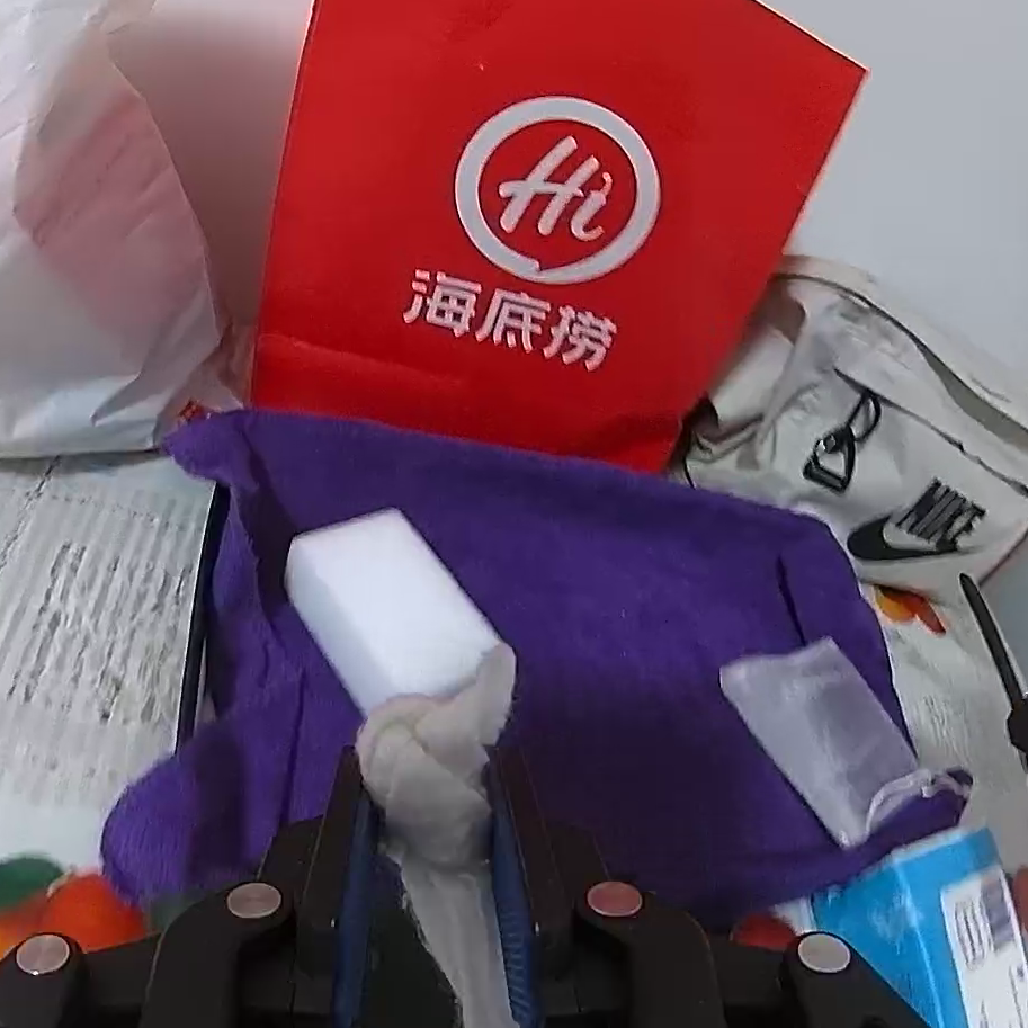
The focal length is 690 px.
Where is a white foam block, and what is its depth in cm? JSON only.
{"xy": [381, 605], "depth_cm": 24.7}
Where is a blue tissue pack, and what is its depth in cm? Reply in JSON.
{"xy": [931, 914], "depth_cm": 19.2}
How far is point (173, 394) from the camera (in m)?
0.294
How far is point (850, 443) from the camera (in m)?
0.345
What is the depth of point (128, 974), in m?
0.067
